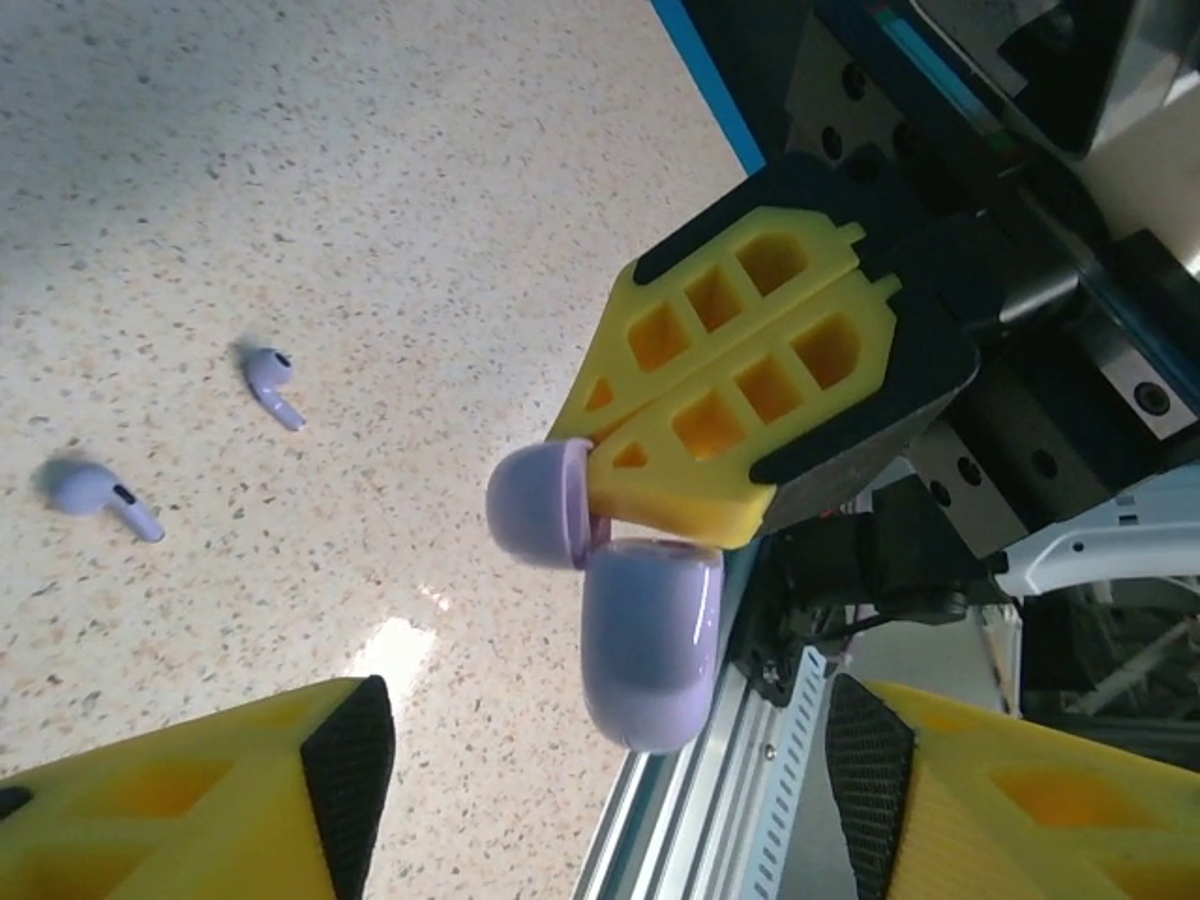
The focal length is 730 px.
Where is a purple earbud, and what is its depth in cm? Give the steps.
Location: (269, 370)
Edge pixels: (263, 347), (280, 422)
Apparent span = √((280 - 263)² + (422 - 347)²) = 77 px
True span ≈ 2.9 cm
Distance from the camera = focal length · true span / apparent span = 730 · 2.9 / 77 = 27.5 cm
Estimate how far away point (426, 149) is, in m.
0.353
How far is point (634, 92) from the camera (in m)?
0.500
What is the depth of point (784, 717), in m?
0.496
